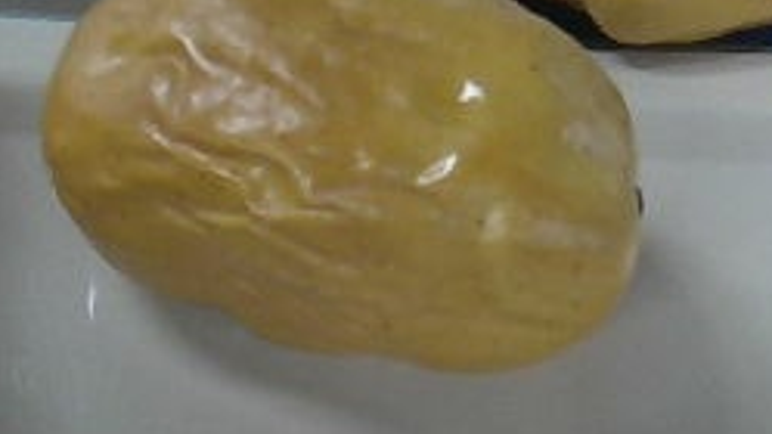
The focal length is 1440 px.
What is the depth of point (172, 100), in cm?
20.2
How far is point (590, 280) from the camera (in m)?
0.205
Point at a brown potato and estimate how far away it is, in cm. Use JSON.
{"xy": [317, 134], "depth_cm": 19.7}
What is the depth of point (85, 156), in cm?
20.8
